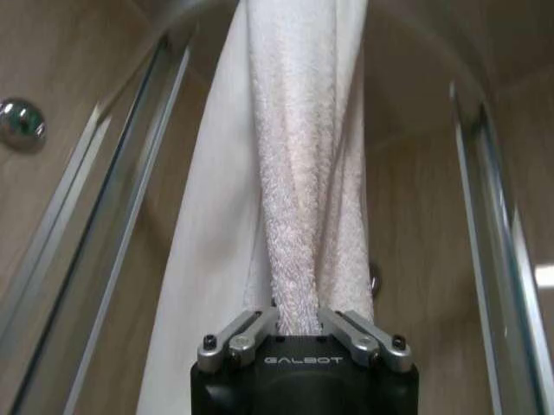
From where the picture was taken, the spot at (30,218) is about 64.9 centimetres away.
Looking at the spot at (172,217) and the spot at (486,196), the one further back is the spot at (172,217).
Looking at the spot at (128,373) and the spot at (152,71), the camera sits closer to the spot at (152,71).
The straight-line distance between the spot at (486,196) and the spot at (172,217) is 85.3 centimetres.
